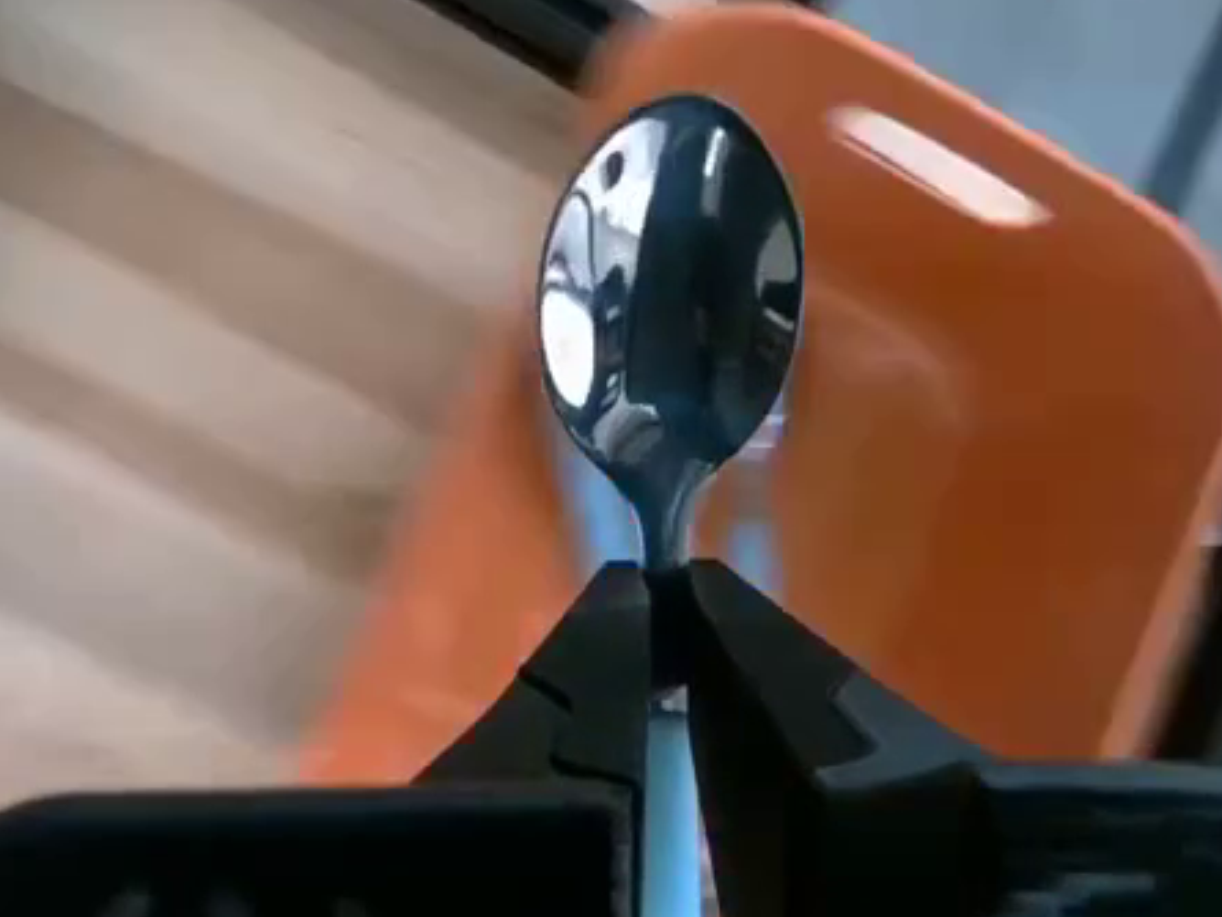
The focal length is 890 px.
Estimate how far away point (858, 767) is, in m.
0.060
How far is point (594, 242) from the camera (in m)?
0.105
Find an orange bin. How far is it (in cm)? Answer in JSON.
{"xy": [998, 479], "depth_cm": 22.7}
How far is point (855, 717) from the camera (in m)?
0.067
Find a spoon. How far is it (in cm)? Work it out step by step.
Location: (668, 270)
Endpoints: (539, 334), (797, 334)
Apparent span = 797 − 539 = 258 px
Real span ≈ 3.2 cm
Distance = focal length × real span / apparent span = 890 × 3.2 / 258 = 11.0 cm
